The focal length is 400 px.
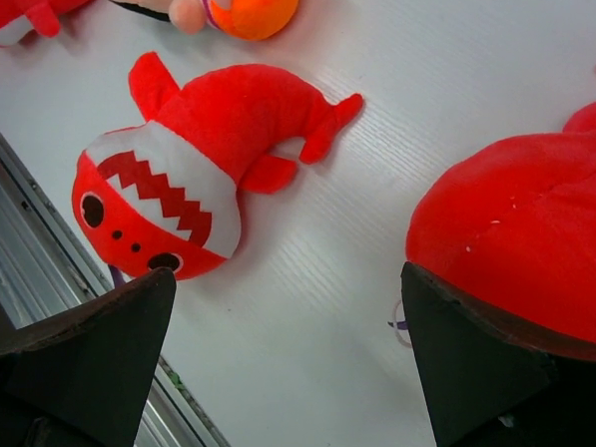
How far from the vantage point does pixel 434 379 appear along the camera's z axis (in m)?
0.11

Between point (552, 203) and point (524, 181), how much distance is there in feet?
0.05

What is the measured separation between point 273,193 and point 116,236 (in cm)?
11.2

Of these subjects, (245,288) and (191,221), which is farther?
(245,288)

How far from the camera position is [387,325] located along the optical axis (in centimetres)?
27.2

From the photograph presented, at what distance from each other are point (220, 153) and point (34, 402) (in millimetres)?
200

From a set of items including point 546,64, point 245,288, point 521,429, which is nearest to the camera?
point 521,429

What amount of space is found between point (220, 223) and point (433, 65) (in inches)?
7.24

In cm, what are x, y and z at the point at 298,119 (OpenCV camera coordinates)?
(0.1, -7.3, 27.7)

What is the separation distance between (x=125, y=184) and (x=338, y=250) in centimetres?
15.1

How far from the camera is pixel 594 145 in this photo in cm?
16.7

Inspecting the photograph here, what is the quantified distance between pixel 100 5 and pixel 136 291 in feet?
1.37

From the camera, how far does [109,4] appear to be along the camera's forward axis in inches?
15.95

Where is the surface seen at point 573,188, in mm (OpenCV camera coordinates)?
(108, -14, 152)

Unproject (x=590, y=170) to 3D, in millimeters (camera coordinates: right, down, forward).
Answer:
(117, -21, 155)

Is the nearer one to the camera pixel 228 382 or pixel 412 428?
pixel 412 428

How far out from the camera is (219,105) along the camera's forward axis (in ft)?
0.83

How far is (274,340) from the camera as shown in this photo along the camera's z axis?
1.004 feet

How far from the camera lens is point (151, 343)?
0.413 feet

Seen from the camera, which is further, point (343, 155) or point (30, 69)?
point (30, 69)

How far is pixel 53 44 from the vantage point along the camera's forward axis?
17.22 inches

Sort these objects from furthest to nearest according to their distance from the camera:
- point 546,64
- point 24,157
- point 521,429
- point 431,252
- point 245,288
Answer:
1. point 24,157
2. point 245,288
3. point 546,64
4. point 431,252
5. point 521,429

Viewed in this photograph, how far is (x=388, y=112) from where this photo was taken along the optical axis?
0.924ft
